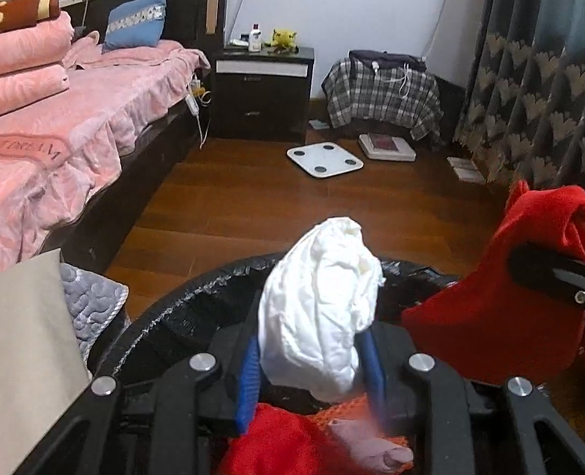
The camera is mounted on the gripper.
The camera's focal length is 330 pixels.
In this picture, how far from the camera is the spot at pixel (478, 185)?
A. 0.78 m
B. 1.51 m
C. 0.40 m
B
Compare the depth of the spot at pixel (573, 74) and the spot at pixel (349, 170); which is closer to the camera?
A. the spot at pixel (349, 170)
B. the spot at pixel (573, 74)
B
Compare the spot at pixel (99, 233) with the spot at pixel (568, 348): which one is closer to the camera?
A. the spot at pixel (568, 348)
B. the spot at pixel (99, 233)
A
